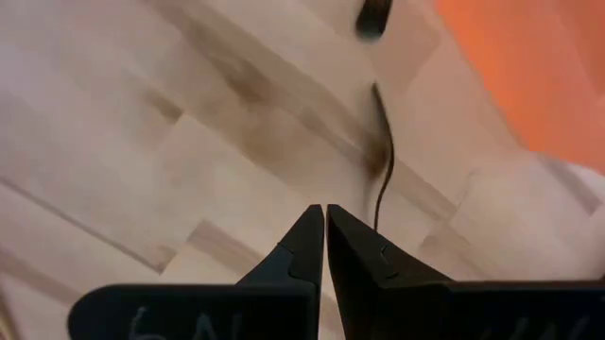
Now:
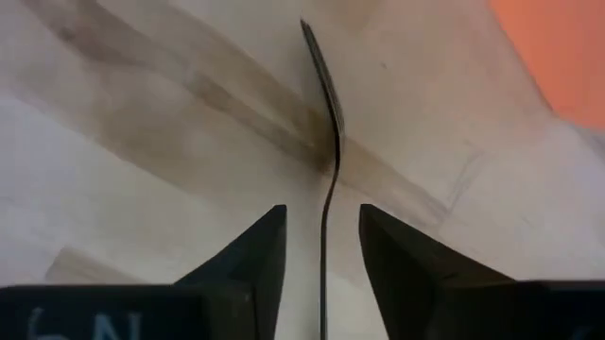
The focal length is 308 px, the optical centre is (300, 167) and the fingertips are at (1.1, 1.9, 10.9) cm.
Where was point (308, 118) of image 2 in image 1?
[369, 142]
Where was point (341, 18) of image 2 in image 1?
[397, 84]
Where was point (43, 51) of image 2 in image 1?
[216, 90]
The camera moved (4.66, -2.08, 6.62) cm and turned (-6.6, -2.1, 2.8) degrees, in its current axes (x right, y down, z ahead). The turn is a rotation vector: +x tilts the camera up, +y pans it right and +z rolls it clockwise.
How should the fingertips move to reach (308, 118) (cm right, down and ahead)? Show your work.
Match in image 1: (369, 142)
Lens distortion: small
Corrected for the turn = (369, 142) rotated by (6.6, 2.1, -2.8) degrees = (380, 102)
Shift in x = 380 - 308 = 72 px
Pixels from centre = 380 - 300 = 80 px
Depth = (focal length * move right - pixels from centre * move ahead) / shift = (308 * 4.66 - 80 * 6.62) / 72 = (1435.28 - 529.6) / 72 = 905.68 / 72 = 12.6 cm
Right of the camera = (x - centre x) * depth / focal length = (308 - 300) * 12.6 / 308 = 0.3 cm
Down from the camera = (y - centre y) * depth / focal length = (118 - 167) * 12.6 / 308 = -2.0 cm
From the fingertips = (right, down, depth) - fingertips = (0.3, -2.0, 12.6) - (1.1, 1.9, 10.9) = (-0.8, -3.9, 1.7) cm
Between the fingers? no
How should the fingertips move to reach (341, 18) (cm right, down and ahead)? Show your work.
Match in image 1: (397, 84)
Lens distortion: small
Corrected for the turn = (397, 84) rotated by (6.6, 2.1, -2.8) degrees = (408, 38)
Shift in x = 408 - 341 = 67 px
Pixels from centre = 408 - 300 = 108 px
Depth = (focal length * move right - pixels from centre * move ahead) / shift = (308 * 4.66 - 108 * 6.62) / 67 = (1435.28 - 714.96) / 67 = 720.32 / 67 = 10.8 cm
Right of the camera = (x - centre x) * depth / focal length = (341 - 300) * 10.8 / 308 = 1.4 cm
Down from the camera = (y - centre y) * depth / focal length = (18 - 167) * 10.8 / 308 = -5.2 cm
From the fingertips = (right, down, depth) - fingertips = (1.4, -5.2, 10.8) - (1.1, 1.9, 10.9) = (0.3, -7.1, -0.1) cm
Between the fingers? no
